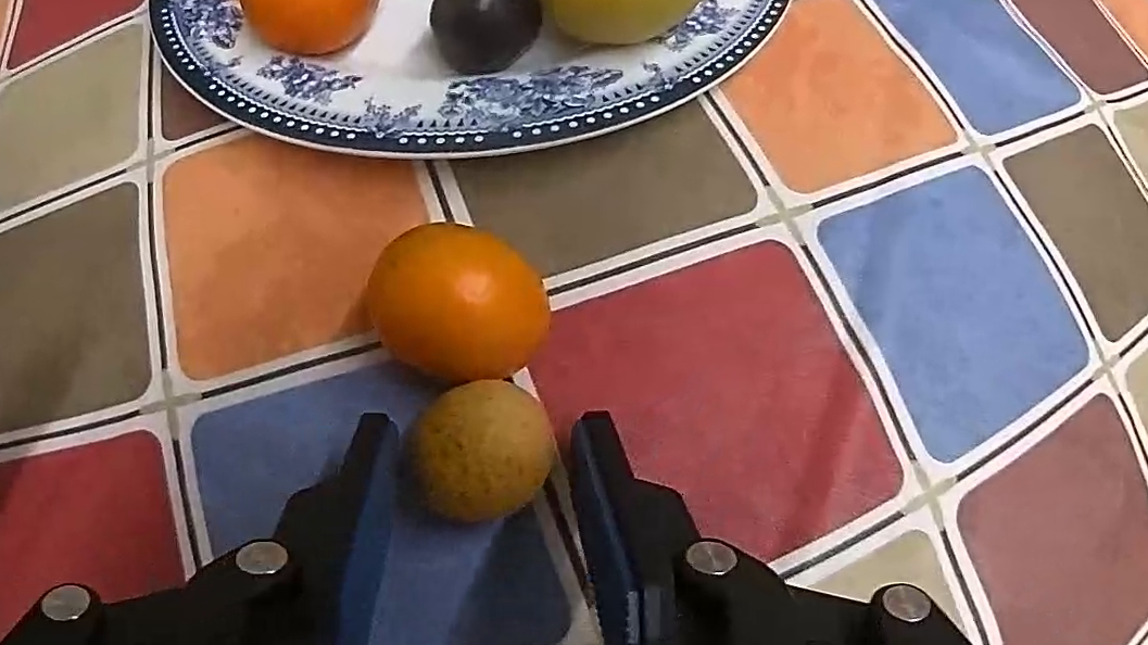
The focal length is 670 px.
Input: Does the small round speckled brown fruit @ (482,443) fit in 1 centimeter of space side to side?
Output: no
